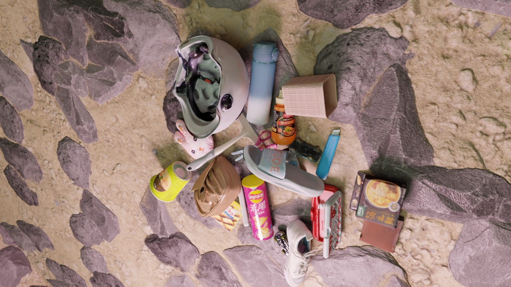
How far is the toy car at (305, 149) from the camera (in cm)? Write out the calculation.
Opposite edges: (289, 145), (319, 158)
Physical size across the view ≈ 9.1 cm
Apparent size = sqrt((319 - 289)^2 + (158 - 145)^2) = 33 px
Focal length ≈ 370 px
Distance from the camera = focal length * physical size / apparent size = 370 * 9.1 / 33 = 102.0 cm
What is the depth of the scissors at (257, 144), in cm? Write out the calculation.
Opposite edges: (235, 159), (276, 146)
Physical size across the view ≈ 12.5 cm
Apparent size = sqrt((276 - 235)^2 + (159 - 146)^2) = 43 px
Distance from the camera = focal length * physical size / apparent size = 370 * 12.5 / 43 = 107.6 cm
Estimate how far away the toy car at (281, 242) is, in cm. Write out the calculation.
Opposite edges: (275, 233), (288, 253)
Physical size across the view ≈ 8.0 cm
Apparent size = sqrt((288 - 275)^2 + (253 - 233)^2) = 24 px
Distance from the camera = focal length * physical size / apparent size = 370 * 8.0 / 24 = 123.3 cm
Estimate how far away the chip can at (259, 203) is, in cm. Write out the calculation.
Opposite edges: (251, 174), (263, 240)
Physical size across the view ≈ 21.3 cm
Apparent size = sqrt((263 - 251)^2 + (240 - 174)^2) = 67 px
Distance from the camera = focal length * physical size / apparent size = 370 * 21.3 / 67 = 117.6 cm
